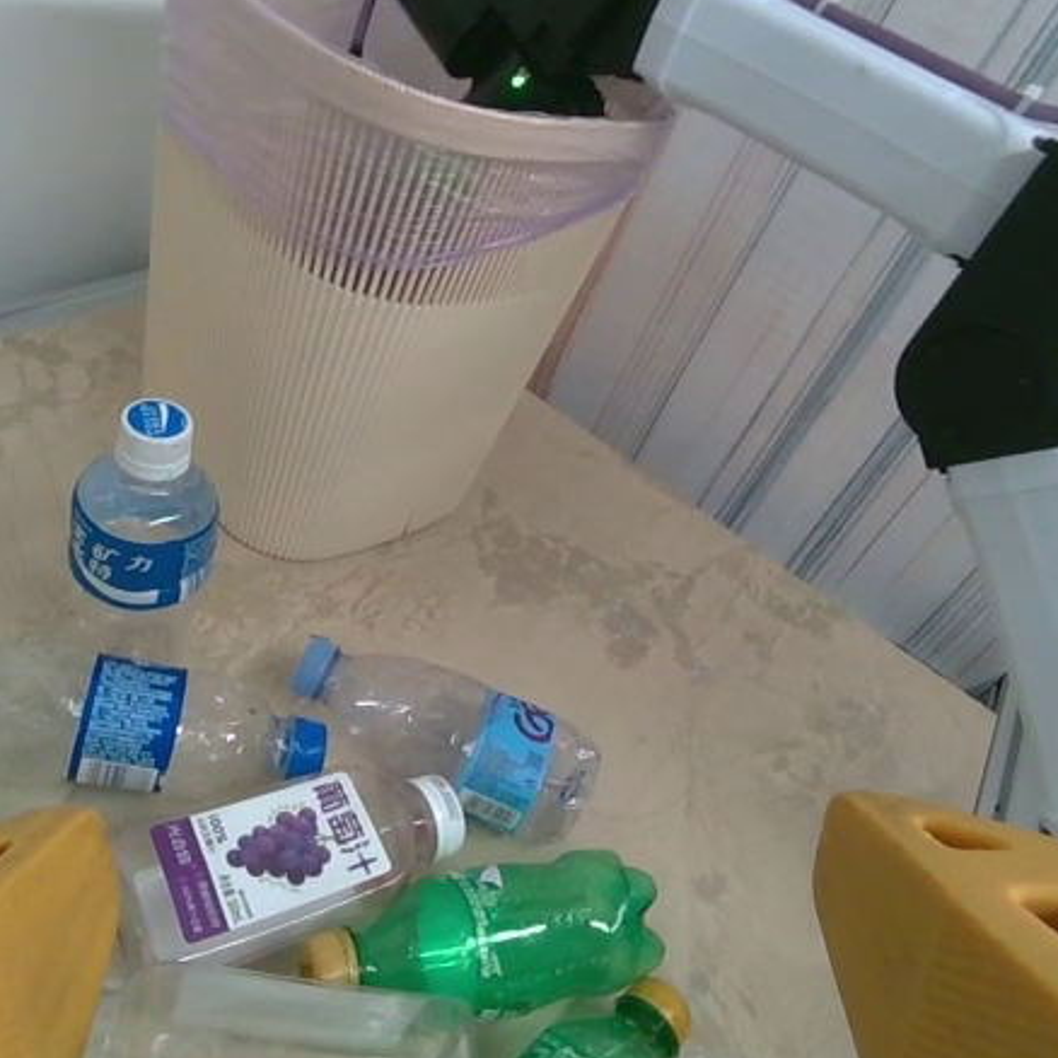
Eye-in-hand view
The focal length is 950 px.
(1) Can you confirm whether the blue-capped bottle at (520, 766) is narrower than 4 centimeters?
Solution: nope
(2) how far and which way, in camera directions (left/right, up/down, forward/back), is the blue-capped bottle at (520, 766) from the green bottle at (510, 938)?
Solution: right: 1.0 centimeters, up: 4.8 centimeters, forward: 7.9 centimeters
